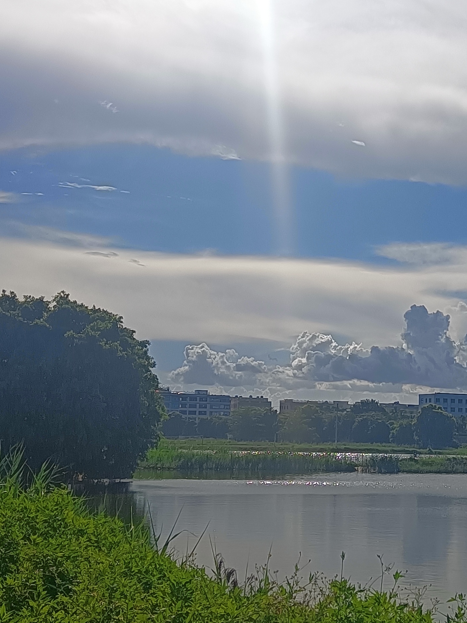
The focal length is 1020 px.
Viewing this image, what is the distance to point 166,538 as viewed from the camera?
80.4 feet

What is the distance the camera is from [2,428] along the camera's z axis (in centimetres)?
4744

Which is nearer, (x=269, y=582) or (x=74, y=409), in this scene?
(x=269, y=582)

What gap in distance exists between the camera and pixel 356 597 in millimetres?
8239

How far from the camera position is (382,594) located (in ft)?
26.1

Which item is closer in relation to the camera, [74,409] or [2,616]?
[2,616]

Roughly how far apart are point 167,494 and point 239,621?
4147 centimetres

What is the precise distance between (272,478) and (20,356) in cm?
2423

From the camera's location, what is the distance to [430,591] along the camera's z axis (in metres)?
16.2

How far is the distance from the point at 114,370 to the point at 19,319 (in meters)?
5.15

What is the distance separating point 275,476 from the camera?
69483 millimetres

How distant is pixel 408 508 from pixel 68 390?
1649 centimetres

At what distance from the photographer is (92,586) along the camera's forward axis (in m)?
8.57

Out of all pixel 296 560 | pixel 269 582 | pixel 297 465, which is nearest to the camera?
pixel 269 582

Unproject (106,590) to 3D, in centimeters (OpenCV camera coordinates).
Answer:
(-98, 220, 859)

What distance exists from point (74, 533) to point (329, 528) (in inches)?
764

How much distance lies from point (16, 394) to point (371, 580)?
121 feet

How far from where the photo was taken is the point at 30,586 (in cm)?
899

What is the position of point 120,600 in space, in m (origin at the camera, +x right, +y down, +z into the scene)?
(-0.82, 2.15, 8.06)

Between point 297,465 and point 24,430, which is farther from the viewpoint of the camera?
point 297,465

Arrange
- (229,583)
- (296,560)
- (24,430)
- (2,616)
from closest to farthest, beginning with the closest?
(2,616), (229,583), (296,560), (24,430)

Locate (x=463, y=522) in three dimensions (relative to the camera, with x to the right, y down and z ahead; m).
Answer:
(7.39, 6.76, 32.85)

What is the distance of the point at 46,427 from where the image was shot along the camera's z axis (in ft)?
157
